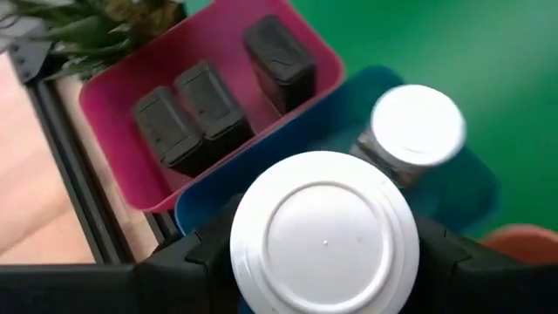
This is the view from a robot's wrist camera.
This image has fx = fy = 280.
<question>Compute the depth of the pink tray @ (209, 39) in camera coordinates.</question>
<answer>Approx. 0.260 meters</answer>
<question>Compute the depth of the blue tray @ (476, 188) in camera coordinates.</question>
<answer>Approx. 0.194 meters</answer>
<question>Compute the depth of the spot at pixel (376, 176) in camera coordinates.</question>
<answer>Approx. 0.072 meters</answer>
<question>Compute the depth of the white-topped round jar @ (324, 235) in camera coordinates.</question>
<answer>Approx. 0.065 meters</answer>
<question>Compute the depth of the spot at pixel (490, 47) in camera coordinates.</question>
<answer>Approx. 0.267 meters</answer>
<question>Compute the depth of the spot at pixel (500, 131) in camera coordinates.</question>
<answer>Approx. 0.246 meters</answer>
